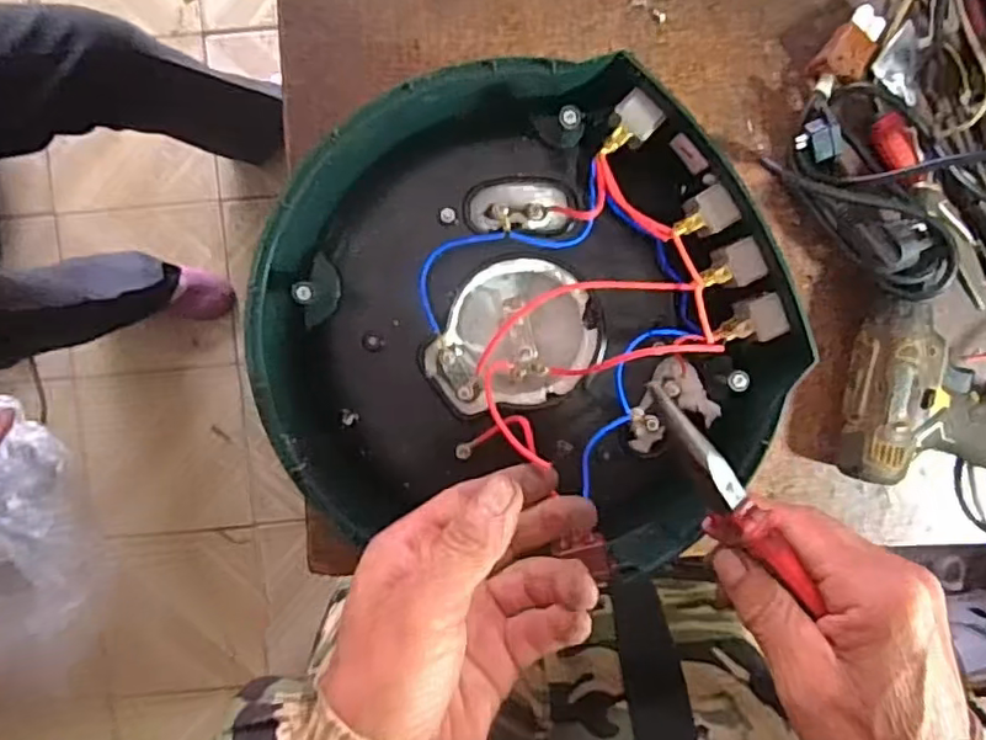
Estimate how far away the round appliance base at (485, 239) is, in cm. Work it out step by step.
Edge pixels: (244, 332), (813, 332)
Actual size ≈ 30.0 cm
Size in the image = 813 - 244 = 569 px
Focal length ≈ 730 px
Distance = focal length × actual size / size in the image = 730 × 30.0 / 569 = 38.5 cm
